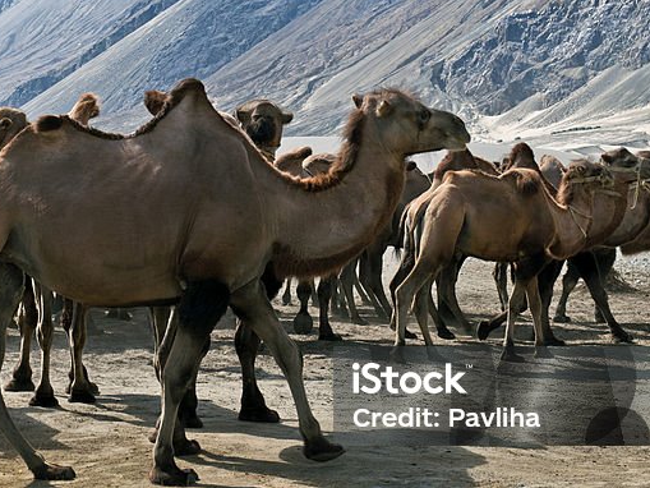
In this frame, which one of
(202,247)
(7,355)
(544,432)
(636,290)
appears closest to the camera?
(202,247)

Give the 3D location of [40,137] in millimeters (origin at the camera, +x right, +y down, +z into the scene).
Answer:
(-1768, -664, 8896)

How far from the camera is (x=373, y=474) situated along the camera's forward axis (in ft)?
29.2

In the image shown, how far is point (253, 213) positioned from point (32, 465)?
2.05 metres

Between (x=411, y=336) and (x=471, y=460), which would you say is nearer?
(x=471, y=460)

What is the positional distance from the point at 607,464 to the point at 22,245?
397 centimetres

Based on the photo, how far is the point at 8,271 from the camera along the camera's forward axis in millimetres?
8852

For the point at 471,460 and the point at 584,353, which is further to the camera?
the point at 584,353

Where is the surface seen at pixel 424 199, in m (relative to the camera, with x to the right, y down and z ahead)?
(1.10, -0.49, 16.23)

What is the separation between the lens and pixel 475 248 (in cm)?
1566

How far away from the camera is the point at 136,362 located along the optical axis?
580 inches

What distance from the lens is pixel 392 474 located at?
892cm

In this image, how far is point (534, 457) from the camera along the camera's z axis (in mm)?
9607

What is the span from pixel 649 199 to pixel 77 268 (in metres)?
11.8

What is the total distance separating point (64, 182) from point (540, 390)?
229 inches

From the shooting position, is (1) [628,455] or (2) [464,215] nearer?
(1) [628,455]

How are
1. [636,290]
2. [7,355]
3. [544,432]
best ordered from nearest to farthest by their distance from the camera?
1. [544,432]
2. [7,355]
3. [636,290]

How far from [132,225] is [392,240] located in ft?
37.4

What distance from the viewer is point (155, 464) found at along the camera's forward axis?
868 cm

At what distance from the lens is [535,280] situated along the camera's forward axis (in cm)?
1604

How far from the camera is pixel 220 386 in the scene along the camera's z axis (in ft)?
42.9

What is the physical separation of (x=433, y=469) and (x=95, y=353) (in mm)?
7082

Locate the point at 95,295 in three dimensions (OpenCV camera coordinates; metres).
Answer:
(-1.39, 0.31, 8.66)
